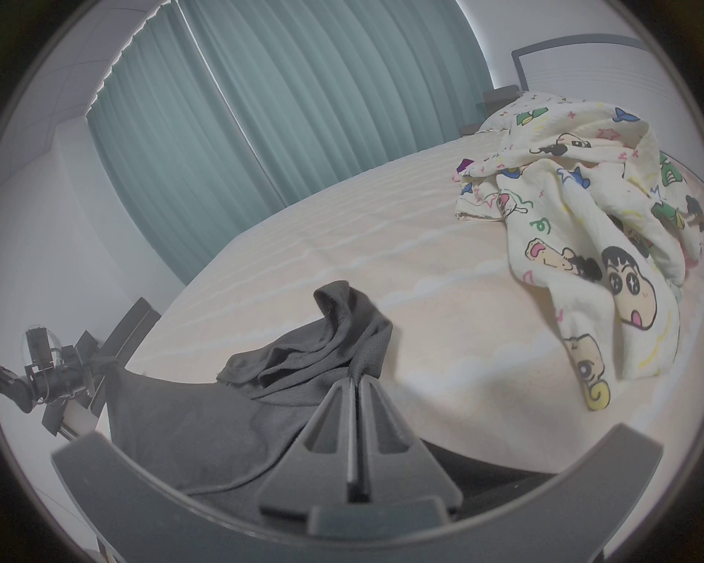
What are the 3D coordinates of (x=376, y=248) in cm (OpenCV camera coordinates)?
(3.1, -4.1, 23.6)

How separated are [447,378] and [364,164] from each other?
1.360 metres

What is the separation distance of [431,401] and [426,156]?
0.801 metres

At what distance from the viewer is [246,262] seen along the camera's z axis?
47.6 centimetres

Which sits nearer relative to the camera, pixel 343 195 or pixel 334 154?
pixel 343 195

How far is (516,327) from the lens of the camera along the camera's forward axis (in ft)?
0.312

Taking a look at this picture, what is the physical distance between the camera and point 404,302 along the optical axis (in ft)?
0.499

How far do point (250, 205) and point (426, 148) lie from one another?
138.7 centimetres

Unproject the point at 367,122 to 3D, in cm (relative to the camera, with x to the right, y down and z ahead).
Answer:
(9.9, -100.8, 99.6)

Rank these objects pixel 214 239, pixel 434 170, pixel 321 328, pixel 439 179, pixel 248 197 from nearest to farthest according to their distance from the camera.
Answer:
1. pixel 321 328
2. pixel 439 179
3. pixel 434 170
4. pixel 248 197
5. pixel 214 239

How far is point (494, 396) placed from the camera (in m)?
0.076

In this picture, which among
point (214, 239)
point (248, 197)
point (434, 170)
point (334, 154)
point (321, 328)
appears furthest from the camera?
point (214, 239)

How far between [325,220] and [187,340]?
1.274 feet

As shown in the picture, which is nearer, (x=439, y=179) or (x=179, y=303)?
(x=439, y=179)

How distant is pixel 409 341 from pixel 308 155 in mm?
1377

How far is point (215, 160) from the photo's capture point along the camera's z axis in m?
1.121

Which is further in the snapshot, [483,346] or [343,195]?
[343,195]

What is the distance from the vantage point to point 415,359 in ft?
0.373

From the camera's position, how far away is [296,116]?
96.0cm

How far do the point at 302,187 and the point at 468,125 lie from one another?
127.2cm

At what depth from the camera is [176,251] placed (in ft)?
5.294

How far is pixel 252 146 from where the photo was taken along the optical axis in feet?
3.477

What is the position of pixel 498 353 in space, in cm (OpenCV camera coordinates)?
(8.6, 4.2, 9.1)
